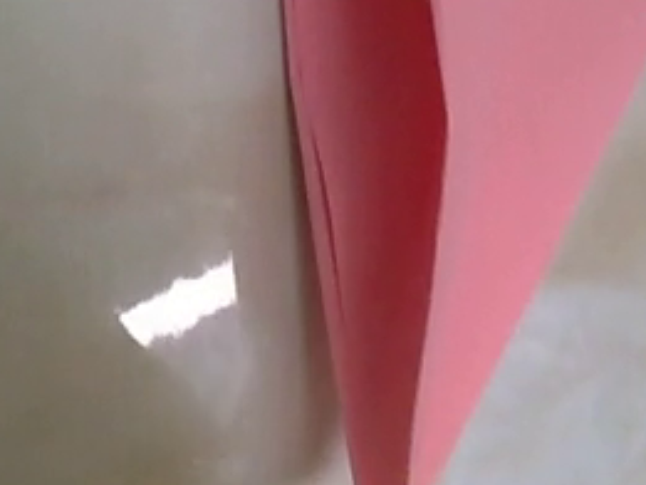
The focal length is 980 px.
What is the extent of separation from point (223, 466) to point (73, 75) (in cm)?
4.2

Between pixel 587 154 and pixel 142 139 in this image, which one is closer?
pixel 142 139

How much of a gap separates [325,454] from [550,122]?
47 millimetres

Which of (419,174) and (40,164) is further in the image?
(419,174)

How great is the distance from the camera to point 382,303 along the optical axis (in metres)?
0.102

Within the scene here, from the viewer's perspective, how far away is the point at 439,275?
0.357ft

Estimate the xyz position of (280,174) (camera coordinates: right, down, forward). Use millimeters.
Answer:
(-4, -7, 95)

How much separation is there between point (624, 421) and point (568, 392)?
0.053ft

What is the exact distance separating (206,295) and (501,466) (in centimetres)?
5.4

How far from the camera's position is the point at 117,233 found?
0.086 metres

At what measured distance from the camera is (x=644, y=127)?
0.128 m

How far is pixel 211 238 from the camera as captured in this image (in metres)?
0.092

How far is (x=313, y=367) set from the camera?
0.104 m

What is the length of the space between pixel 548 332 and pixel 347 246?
0.132 feet

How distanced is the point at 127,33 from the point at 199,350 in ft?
0.101

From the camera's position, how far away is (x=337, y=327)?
100mm

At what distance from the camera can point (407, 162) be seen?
10.1 cm

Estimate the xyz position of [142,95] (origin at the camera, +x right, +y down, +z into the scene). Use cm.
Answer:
(-1.5, -1.3, 8.4)

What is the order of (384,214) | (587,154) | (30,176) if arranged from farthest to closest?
(587,154) → (384,214) → (30,176)

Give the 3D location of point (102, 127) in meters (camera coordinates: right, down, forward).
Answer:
(-0.018, -0.010, 0.082)

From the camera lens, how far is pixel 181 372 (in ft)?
0.307

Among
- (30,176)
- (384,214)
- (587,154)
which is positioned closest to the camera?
(30,176)

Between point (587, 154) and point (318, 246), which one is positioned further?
point (587, 154)
